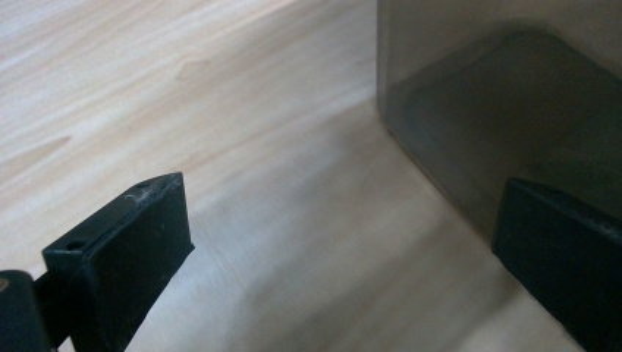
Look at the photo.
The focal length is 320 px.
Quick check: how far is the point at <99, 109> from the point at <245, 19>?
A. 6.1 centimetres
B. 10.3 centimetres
B.
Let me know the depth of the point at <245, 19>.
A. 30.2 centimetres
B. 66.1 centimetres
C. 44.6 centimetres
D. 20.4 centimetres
D.
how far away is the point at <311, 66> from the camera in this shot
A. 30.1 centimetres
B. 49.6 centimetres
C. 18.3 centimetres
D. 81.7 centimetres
C.
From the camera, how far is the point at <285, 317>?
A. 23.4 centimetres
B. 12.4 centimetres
B.
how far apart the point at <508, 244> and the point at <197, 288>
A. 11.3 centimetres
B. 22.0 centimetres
A.
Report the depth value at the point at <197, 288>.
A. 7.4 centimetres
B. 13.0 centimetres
B.
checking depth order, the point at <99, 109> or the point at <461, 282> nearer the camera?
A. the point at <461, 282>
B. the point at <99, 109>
A.
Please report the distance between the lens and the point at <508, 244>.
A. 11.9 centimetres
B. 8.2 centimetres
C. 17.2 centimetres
B.
